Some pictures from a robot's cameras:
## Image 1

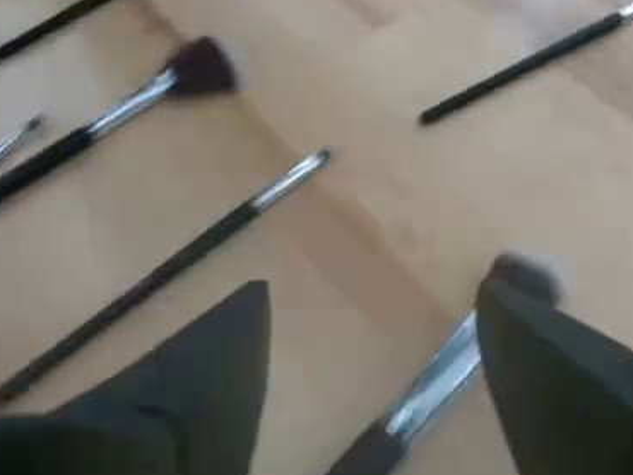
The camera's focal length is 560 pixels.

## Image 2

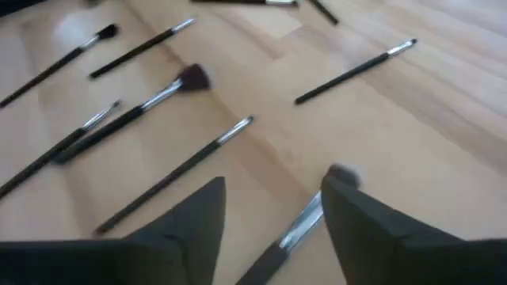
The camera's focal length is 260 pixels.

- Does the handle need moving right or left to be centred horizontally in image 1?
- Right
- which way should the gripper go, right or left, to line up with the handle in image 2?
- Left
